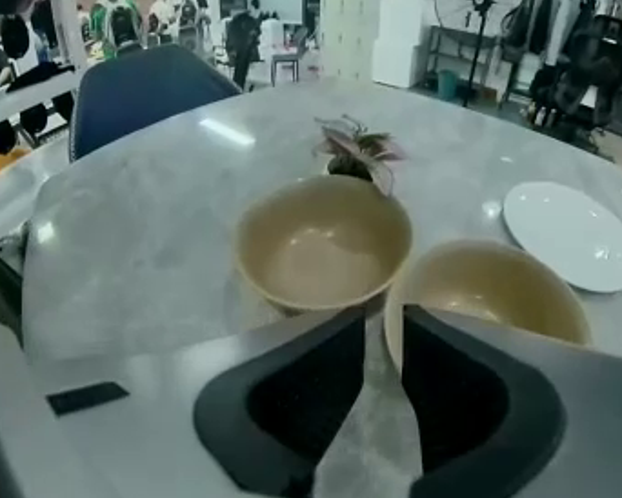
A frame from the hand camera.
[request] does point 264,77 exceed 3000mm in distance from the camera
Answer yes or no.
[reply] yes
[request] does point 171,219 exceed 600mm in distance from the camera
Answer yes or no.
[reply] no
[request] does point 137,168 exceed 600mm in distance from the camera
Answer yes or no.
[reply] no
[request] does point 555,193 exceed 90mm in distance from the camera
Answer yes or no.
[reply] yes
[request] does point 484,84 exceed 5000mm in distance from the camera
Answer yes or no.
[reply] no
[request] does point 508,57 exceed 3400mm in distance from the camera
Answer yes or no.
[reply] no
